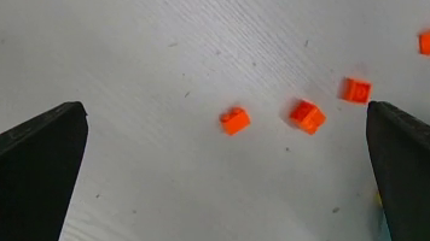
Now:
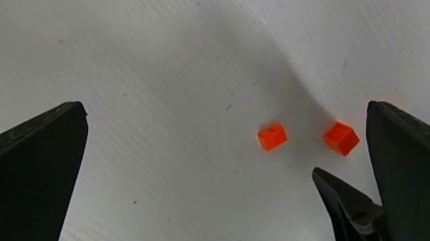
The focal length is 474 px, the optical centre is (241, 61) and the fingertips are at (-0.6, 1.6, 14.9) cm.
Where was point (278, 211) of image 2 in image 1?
[247, 194]
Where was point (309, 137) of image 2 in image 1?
[273, 119]
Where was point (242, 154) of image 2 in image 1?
[204, 141]
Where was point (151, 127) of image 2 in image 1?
[106, 120]
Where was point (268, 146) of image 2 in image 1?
[231, 130]
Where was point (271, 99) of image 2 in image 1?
[230, 83]
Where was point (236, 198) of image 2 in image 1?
[202, 184]
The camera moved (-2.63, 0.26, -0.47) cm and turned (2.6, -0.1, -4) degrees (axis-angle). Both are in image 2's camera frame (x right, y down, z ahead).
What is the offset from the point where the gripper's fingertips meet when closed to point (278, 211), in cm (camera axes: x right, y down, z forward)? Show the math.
Match in image 1: (247, 194)
Lens distortion: small
With the camera's turn undone = (247, 194) rotated by (-2.6, 0.1, 4) degrees = (238, 218)
Disparity in x = 238 − 278 = -40 px
Pixels from centre = 238 − 241 = -3 px
Depth = (focal length × move right − pixels from centre × move ahead) ÷ disparity = (474 × (-2.63) − (-3) × (-0.47)) ÷ (-40) = (-1246.62 − 1.41) ÷ (-40) = -1248.03 ÷ (-40) = 31.2 cm
Right of the camera = (x − centre x) × depth ÷ focal length = (278 − 241) × 31.2 ÷ 474 = 2.4 cm
Down from the camera = (y − centre y) × depth ÷ focal length = (211 − 61) × 31.2 ÷ 474 = 9.9 cm
Offset = (right, down, depth) − fingertips = (2.4, 9.9, 31.2) − (-0.6, 1.6, 14.9) = (3.0, 8.3, 16.3) cm
Would closing now pinch that exact spot? no
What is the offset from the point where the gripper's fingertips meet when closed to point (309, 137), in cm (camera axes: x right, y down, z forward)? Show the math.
Match in image 1: (273, 119)
Lens distortion: small
With the camera's turn undone = (273, 119) rotated by (-2.6, 0.1, 4) degrees = (269, 143)
Disparity in x = 269 − 309 = -40 px
Pixels from centre = 269 − 241 = 28 px
Depth = (focal length × move right − pixels from centre × move ahead) ÷ disparity = (474 × (-2.63) − 28 × (-0.47)) ÷ (-40) = (-1246.62 − (-13.16)) ÷ (-40) = -1233.46 ÷ (-40) = 30.8 cm
Right of the camera = (x − centre x) × depth ÷ focal length = (309 − 241) × 30.8 ÷ 474 = 4.4 cm
Down from the camera = (y − centre y) × depth ÷ focal length = (137 − 61) × 30.8 ÷ 474 = 4.9 cm
Offset = (right, down, depth) − fingertips = (4.4, 4.9, 30.8) − (-0.6, 1.6, 14.9) = (5.0, 3.3, 15.9) cm
Would closing now pinch that exact spot? no
